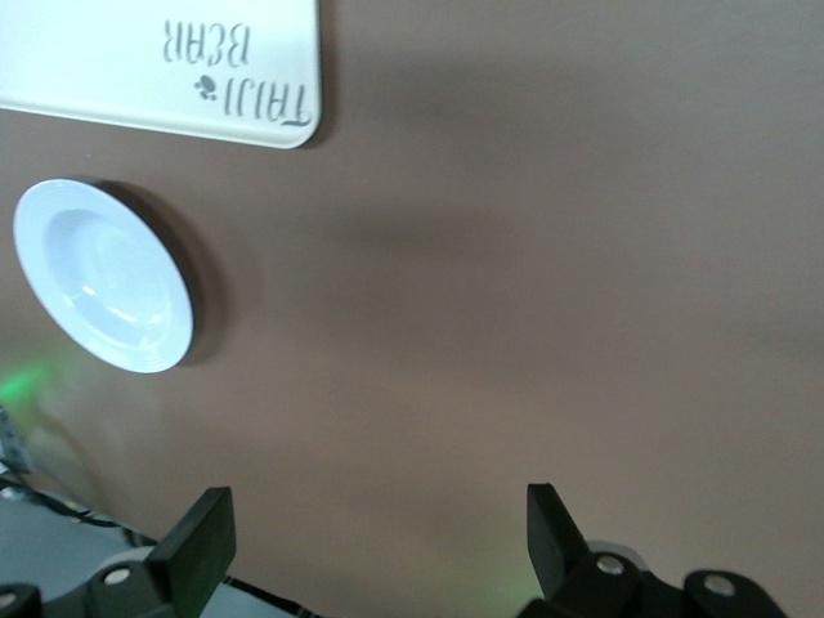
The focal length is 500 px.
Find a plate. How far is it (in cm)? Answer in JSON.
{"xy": [98, 269], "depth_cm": 54.3}
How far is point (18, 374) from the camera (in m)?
0.72
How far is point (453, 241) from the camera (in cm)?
39.9
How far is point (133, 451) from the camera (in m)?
0.72
